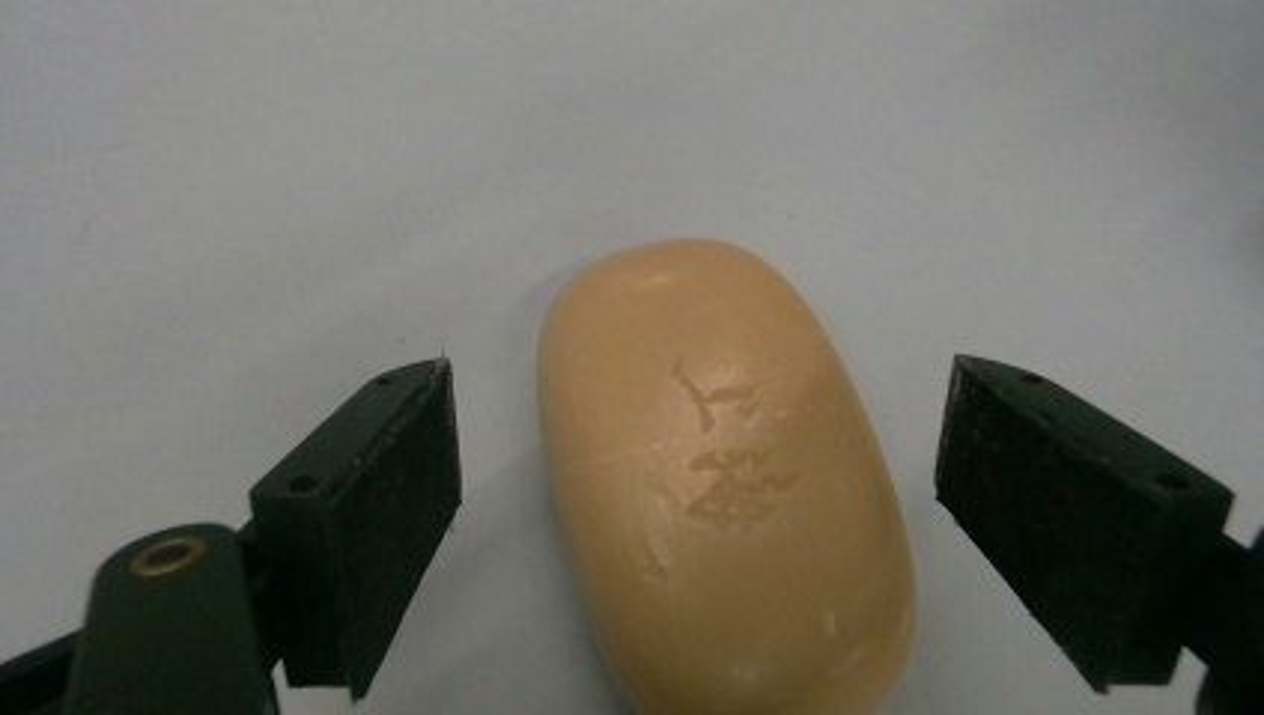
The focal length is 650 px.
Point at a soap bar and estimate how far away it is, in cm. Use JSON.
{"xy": [725, 496], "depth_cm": 10.3}
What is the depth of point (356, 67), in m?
0.170
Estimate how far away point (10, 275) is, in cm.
14.2
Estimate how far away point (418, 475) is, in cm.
8.3
